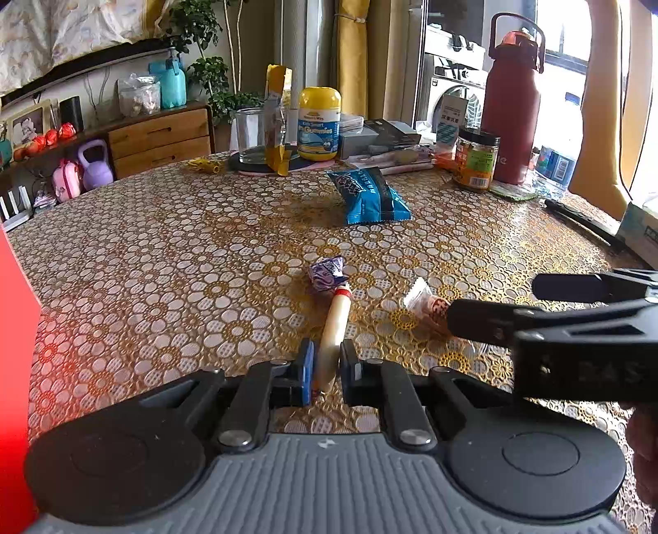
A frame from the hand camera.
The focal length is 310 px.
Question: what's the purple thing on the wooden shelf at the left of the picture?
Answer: it's a kettlebell.

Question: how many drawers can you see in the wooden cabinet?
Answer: there are two drawers.

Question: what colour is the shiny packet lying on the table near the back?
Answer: blue and black

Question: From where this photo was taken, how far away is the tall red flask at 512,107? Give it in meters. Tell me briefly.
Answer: Looks like 0.363 m.

